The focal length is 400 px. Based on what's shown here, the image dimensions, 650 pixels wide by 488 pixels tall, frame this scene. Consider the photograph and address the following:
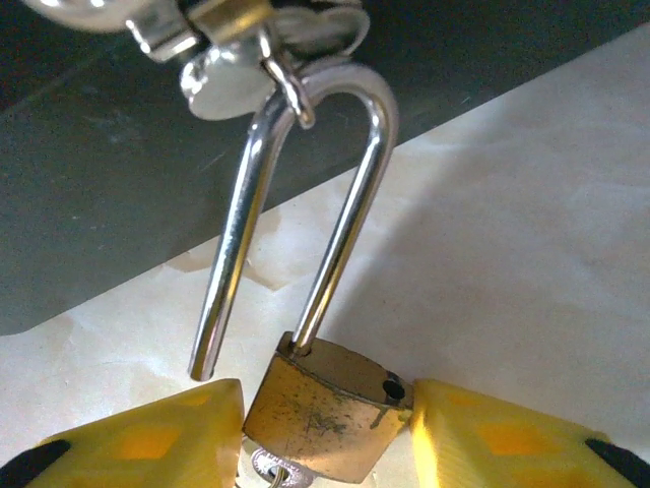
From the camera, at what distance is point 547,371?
89 mm

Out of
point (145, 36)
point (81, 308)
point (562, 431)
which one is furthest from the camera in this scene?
point (81, 308)

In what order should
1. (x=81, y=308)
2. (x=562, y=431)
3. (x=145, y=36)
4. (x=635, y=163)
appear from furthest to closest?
(x=81, y=308), (x=635, y=163), (x=562, y=431), (x=145, y=36)

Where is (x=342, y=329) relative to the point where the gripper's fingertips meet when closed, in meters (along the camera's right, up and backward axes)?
(0.004, 0.015, -0.006)

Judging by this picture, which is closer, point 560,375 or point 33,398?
point 560,375

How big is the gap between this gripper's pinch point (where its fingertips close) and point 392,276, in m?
0.03

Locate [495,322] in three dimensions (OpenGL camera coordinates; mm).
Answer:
(39, -17, -92)

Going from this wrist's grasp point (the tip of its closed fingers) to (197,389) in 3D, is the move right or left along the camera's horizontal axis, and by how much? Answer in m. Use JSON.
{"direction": "left", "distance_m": 0.027}

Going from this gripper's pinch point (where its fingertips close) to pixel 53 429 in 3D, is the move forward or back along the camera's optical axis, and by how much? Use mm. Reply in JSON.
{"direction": "forward", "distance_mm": 23}

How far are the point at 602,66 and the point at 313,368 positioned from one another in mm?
94

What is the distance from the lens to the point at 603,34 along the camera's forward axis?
0.08 metres

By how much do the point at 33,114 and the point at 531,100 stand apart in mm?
98

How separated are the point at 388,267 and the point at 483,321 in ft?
0.08

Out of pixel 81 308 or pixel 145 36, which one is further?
pixel 81 308

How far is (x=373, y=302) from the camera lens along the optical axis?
99 mm

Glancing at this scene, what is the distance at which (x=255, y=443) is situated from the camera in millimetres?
90

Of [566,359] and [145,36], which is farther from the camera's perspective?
[566,359]

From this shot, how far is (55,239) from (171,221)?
23 mm

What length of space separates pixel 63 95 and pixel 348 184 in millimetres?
65

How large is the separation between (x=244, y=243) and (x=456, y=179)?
58mm

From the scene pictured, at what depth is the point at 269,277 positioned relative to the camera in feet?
0.34

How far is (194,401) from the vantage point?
7.8cm

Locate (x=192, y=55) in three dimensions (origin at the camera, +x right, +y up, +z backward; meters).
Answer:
(-0.016, 0.024, -0.049)

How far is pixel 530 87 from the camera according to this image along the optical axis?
3.70 inches

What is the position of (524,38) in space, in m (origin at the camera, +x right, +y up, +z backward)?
(0.038, 0.040, -0.076)

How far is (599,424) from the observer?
0.281ft

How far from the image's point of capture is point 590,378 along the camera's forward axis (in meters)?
0.09
